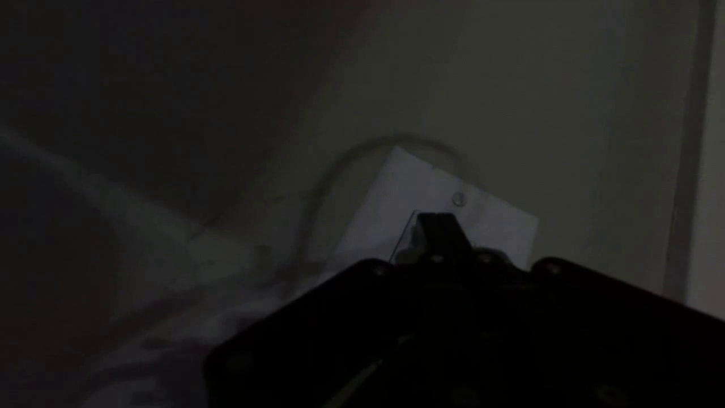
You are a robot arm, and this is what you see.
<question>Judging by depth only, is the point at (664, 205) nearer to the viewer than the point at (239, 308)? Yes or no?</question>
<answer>no</answer>
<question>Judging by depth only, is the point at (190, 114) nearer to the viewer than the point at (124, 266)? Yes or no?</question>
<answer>no</answer>
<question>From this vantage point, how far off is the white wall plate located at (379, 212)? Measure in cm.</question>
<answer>~19.8 cm</answer>
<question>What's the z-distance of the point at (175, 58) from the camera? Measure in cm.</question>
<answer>~20.9 cm</answer>
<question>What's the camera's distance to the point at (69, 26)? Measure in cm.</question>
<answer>~20.6 cm</answer>
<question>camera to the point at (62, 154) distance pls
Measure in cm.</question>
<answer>~18.4 cm</answer>
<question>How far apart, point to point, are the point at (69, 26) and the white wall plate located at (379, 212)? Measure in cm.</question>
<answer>~17.9 cm</answer>
